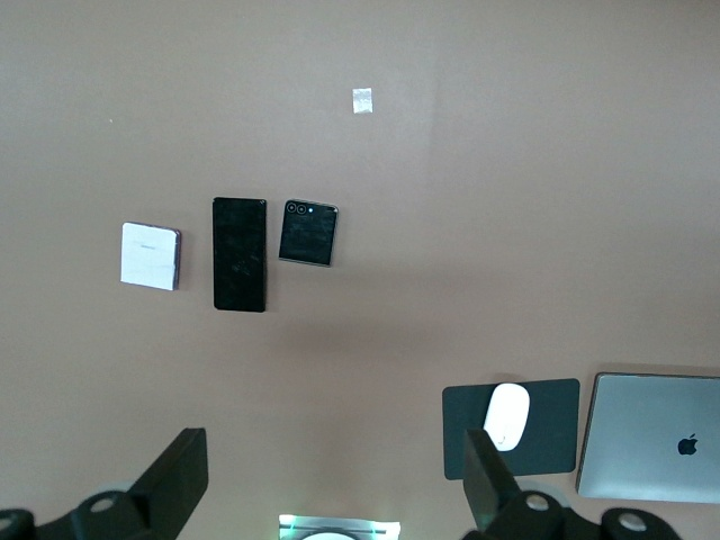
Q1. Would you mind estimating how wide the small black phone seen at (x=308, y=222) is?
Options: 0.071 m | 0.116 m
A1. 0.071 m

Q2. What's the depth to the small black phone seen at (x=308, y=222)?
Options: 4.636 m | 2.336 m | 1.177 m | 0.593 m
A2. 0.593 m

